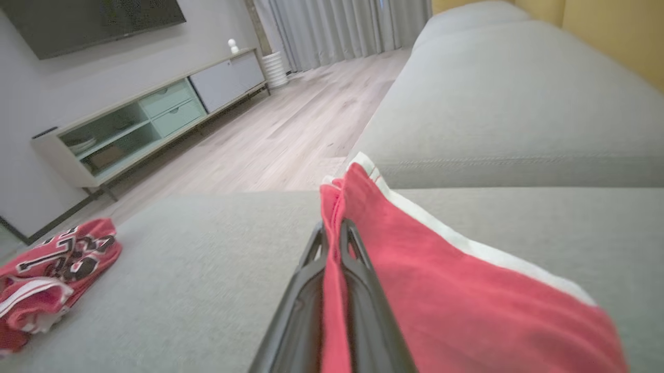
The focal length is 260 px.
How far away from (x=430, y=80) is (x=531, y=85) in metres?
0.236

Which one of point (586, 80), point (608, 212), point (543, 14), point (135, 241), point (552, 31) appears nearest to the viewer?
point (608, 212)

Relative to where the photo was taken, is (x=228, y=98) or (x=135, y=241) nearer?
(x=135, y=241)

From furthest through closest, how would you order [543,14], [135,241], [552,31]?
[543,14], [552,31], [135,241]

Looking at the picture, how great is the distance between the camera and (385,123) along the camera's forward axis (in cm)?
55.5

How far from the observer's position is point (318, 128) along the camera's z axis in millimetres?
1655

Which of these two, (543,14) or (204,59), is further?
(204,59)

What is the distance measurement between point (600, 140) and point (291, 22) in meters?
3.854

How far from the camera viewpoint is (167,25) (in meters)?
2.082

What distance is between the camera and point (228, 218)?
381 millimetres

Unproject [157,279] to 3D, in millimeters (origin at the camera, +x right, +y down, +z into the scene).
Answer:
(-212, 88, 306)

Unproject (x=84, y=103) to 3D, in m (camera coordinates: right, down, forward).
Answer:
(-1.740, -0.727, 1.715)

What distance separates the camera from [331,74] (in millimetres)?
2874

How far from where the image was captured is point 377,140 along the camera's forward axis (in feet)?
1.685

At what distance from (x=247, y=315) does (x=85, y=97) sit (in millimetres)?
2396

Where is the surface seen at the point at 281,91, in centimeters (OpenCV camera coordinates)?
(-57.2, -129.8, 286.2)

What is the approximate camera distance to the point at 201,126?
8.393 ft

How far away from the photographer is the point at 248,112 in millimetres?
2532

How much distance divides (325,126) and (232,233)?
1.428 metres

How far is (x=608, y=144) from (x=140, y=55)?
280.8cm

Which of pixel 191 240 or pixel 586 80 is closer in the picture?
pixel 191 240

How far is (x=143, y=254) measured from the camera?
0.363 metres

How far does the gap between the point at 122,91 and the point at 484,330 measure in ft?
8.698
